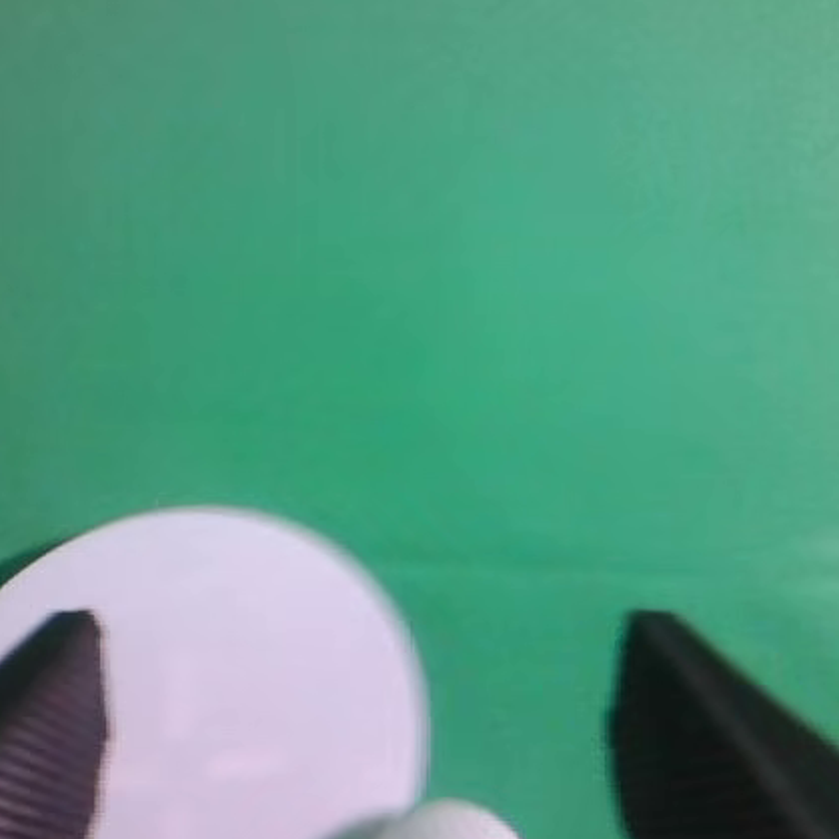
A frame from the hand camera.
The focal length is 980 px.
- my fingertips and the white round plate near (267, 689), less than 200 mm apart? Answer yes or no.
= yes
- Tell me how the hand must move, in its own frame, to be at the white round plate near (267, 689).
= left by 23 mm, down by 69 mm and forward by 94 mm
